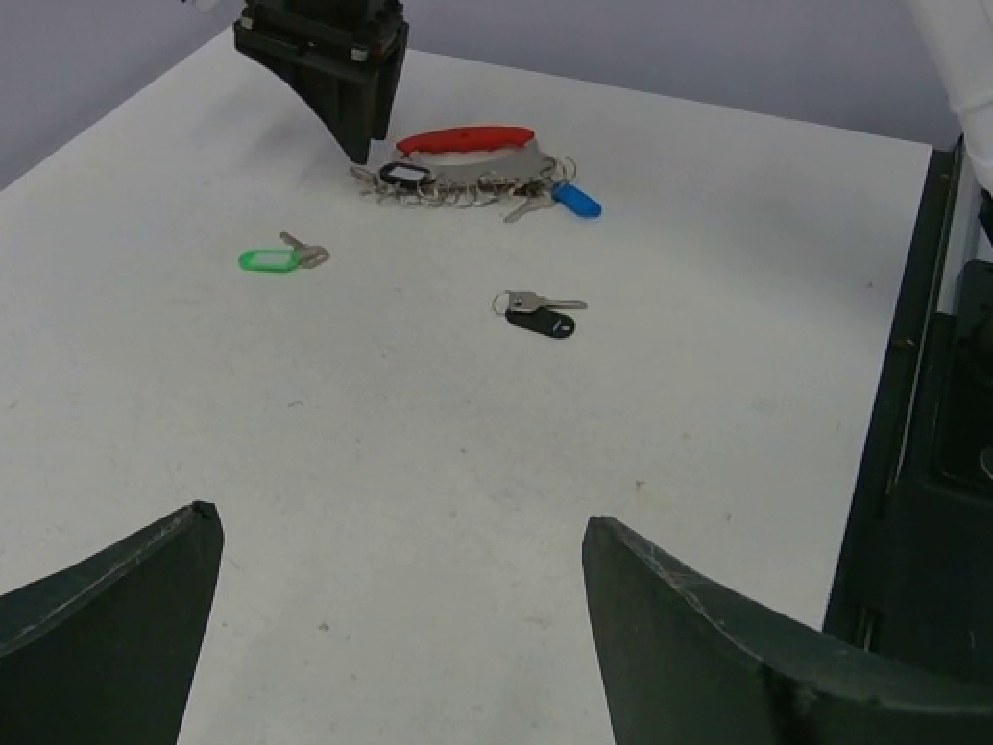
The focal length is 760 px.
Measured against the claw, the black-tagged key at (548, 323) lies right.
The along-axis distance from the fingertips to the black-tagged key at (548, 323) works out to 30.0 cm.
